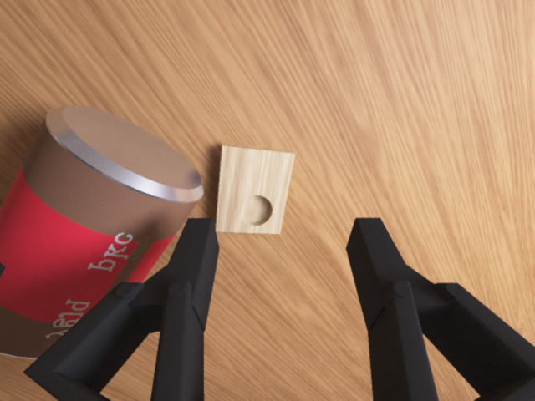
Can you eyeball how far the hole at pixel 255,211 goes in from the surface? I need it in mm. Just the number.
6
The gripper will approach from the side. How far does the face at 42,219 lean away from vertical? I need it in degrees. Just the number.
70
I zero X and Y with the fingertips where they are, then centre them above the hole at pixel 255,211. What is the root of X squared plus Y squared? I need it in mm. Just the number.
26
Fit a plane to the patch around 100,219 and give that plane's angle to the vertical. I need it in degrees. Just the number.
84
